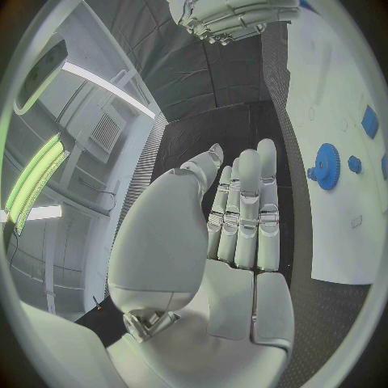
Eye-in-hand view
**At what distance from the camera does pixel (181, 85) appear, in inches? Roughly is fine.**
36 inches

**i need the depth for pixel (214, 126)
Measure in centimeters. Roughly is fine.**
97 centimeters

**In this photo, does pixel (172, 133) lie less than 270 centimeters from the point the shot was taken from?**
yes

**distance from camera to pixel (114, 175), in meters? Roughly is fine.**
1.47 meters

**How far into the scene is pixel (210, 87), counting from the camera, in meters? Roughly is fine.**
0.88 meters

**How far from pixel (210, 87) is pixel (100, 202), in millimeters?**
2054 millimeters

